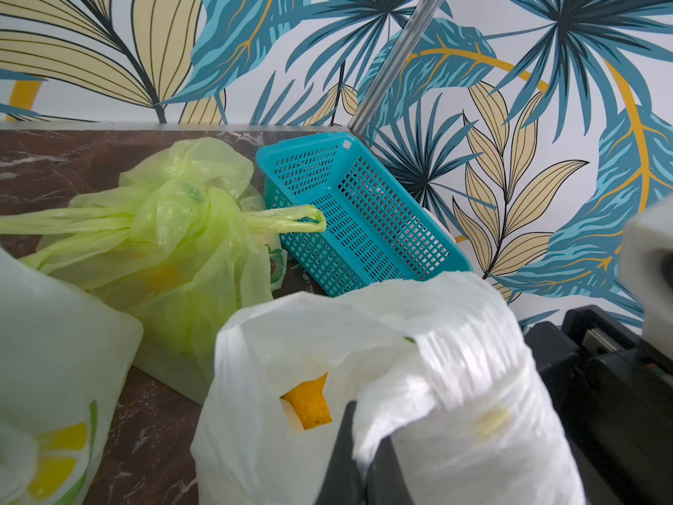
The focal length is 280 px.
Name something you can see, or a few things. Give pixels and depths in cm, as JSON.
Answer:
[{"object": "green bag", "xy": [169, 227], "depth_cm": 23.5}, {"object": "teal basket", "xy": [352, 209], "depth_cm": 59.0}]

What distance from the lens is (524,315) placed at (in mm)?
726

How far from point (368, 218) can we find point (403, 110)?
38.6 cm

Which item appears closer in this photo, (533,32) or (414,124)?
(533,32)

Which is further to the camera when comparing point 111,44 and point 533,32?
point 533,32

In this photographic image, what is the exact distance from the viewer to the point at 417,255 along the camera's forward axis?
0.561 metres

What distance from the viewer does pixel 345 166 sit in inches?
22.39

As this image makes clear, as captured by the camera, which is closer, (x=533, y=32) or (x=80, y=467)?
(x=80, y=467)

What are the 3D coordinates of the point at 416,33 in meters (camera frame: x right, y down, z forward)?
(0.205, -0.520, 0.697)

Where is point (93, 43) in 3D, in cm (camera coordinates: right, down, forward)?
(-28.6, -23.2, 36.3)

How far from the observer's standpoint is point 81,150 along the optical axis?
0.373 meters

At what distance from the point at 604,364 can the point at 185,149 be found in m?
0.315

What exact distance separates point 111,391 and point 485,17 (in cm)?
86.3

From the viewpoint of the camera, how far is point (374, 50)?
692 millimetres

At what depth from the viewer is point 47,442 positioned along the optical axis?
185mm

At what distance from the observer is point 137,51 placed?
397 mm

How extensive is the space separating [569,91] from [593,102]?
50 mm

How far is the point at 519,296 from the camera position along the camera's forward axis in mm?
719
